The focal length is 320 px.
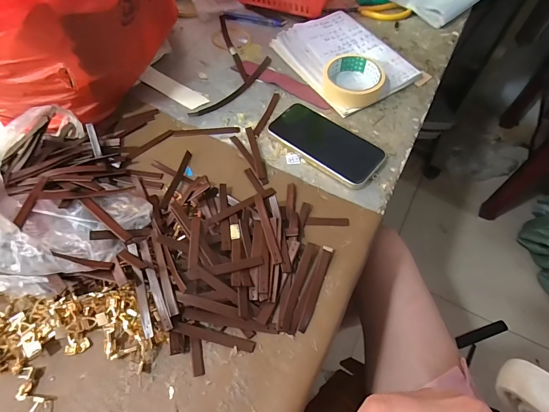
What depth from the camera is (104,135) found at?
46.2 cm

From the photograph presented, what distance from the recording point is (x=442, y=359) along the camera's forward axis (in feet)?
1.508

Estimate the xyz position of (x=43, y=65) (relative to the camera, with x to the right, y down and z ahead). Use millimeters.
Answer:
(-284, -173, 400)

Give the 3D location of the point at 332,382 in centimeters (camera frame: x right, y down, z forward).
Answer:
(10.8, 33.1, 60.9)

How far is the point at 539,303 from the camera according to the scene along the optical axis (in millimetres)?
1021

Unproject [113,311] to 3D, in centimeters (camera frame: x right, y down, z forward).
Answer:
(-16.2, 10.6, 32.6)

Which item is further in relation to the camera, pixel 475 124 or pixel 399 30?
pixel 475 124

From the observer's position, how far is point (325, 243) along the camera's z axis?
14.83 inches

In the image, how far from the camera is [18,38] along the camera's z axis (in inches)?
14.73

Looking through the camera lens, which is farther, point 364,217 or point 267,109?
point 267,109

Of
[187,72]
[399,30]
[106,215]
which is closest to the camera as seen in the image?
[106,215]

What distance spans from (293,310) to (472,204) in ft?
3.879

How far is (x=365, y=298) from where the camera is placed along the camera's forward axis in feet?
1.783

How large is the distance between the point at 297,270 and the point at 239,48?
0.428 m

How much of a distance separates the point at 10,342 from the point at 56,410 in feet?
0.269

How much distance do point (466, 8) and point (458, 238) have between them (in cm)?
81.4

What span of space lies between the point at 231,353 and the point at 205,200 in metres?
0.182

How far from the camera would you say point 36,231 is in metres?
0.328

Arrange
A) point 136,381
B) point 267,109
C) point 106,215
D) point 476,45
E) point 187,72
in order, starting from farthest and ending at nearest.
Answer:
1. point 476,45
2. point 187,72
3. point 267,109
4. point 106,215
5. point 136,381

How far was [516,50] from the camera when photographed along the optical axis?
3.869ft

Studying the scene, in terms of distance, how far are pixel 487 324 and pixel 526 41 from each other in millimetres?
953

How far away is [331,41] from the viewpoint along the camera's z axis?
57.2cm

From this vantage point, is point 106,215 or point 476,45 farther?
point 476,45
